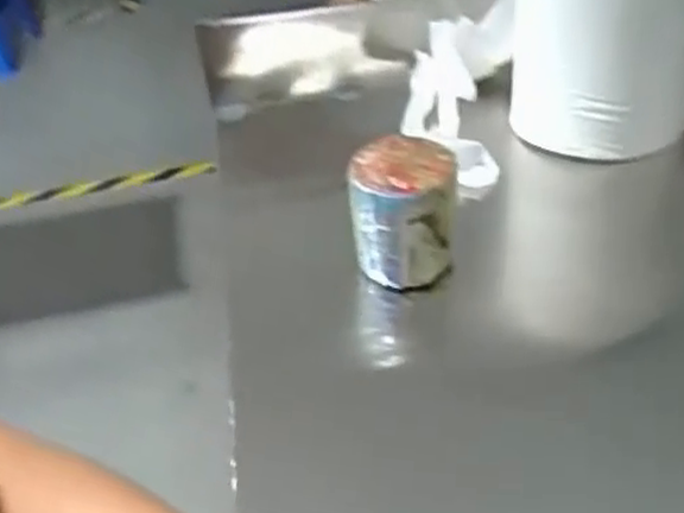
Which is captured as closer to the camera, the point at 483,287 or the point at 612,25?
the point at 483,287

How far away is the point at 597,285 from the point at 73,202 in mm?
2169

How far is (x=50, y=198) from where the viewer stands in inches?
109.67

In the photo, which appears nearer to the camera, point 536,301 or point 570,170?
point 570,170

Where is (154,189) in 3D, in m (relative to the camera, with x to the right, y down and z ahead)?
(-0.542, -0.191, 2.574)

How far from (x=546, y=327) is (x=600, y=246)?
118mm

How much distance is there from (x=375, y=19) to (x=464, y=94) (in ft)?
0.477

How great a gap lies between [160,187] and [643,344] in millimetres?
1818

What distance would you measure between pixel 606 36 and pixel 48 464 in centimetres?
77.4

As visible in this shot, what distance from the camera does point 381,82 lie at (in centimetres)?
93.3

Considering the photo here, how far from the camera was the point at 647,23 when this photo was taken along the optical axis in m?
0.889

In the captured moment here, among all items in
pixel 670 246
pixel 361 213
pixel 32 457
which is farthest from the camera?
pixel 670 246

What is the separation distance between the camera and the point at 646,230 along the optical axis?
0.882m

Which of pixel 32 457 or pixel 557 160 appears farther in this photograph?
pixel 557 160

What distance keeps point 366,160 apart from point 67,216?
2277mm

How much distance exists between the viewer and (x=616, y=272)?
906 millimetres

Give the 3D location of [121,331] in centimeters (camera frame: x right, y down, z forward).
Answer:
(-52.3, 18.3, 208.4)

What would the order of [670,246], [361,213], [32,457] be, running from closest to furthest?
1. [32,457]
2. [361,213]
3. [670,246]

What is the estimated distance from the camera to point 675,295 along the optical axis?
91.0cm

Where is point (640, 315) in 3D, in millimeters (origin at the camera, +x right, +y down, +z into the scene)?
(328, 64, 923)

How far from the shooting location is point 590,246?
898mm

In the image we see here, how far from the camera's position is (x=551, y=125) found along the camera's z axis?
1077mm

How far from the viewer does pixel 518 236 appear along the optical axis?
2.957ft
